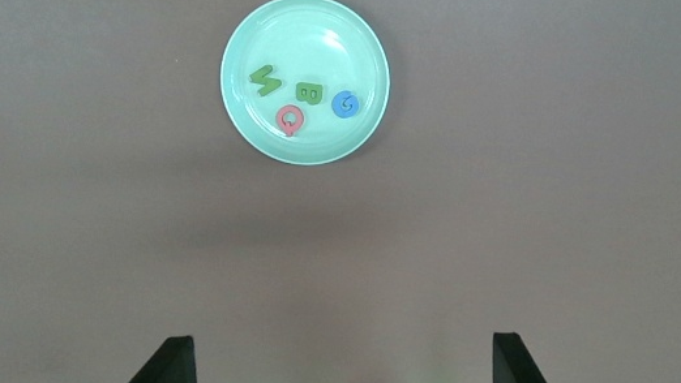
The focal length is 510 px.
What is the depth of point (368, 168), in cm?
63.7
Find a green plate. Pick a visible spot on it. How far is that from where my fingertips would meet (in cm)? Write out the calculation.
Where the fingertips would meet: pixel (344, 343), depth ≈ 16.4 cm
Green plate: pixel (303, 67), depth ≈ 60.9 cm
Forward = object depth − fingertip depth = 60.9 − 16.4 = 44.5 cm
Right of the fingertips ≈ -7.8 cm
Down from the fingertips ≈ -17.2 cm
Distance = √(forward² + right² + down²) = √(44.5² + (-7.8)² + (-17.2)²) = 48.3 cm
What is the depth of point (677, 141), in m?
0.62
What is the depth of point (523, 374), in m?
0.12
